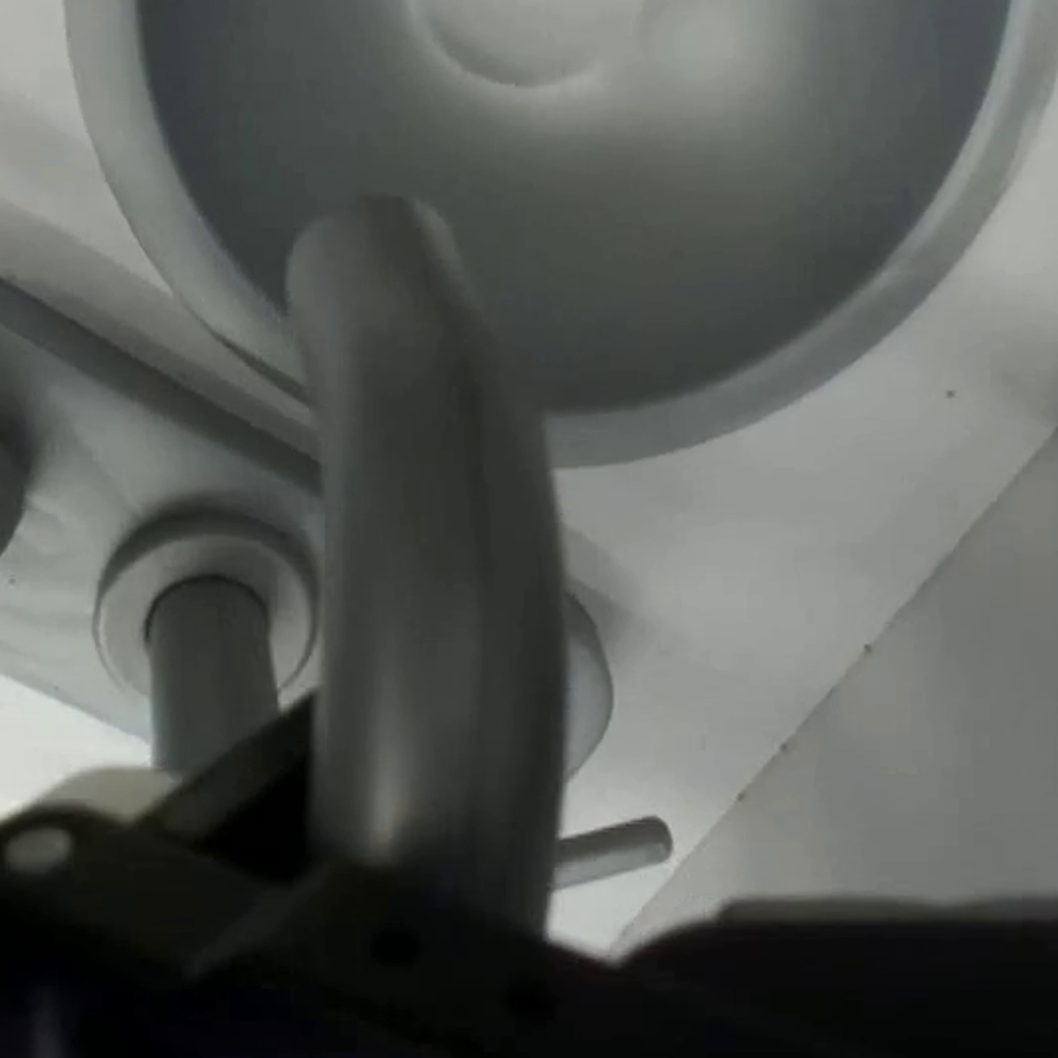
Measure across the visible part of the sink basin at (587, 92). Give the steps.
Real size ≈ 16.5 cm
Edges: (80, 92), (1045, 92)
Size in the image = 1045 - 80 = 965 px
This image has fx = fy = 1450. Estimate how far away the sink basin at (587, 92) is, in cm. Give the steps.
Depth = focal length · real size / size in the image = 1450 · 16.5 / 965 = 24.8 cm
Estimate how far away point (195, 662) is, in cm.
23.9
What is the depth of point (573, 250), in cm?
27.0
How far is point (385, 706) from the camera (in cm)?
10.0
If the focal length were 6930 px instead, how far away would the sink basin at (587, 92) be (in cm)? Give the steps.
Depth = focal length · real size / size in the image = 6930 · 16.5 / 965 = 118.5 cm
